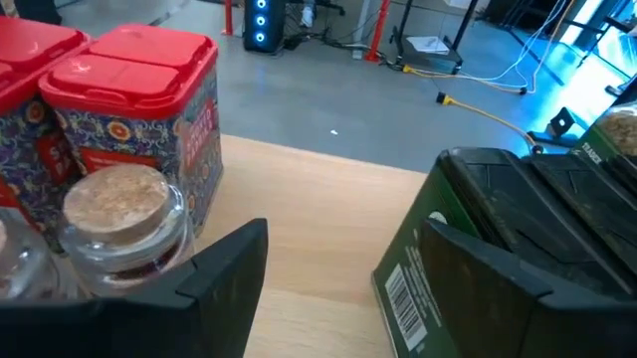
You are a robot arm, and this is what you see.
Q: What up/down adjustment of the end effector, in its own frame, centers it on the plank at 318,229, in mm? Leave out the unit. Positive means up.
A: -34
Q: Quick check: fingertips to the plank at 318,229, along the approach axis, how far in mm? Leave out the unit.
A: 62
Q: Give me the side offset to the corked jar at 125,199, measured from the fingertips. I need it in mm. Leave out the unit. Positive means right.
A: -74
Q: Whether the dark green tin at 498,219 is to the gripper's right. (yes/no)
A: yes
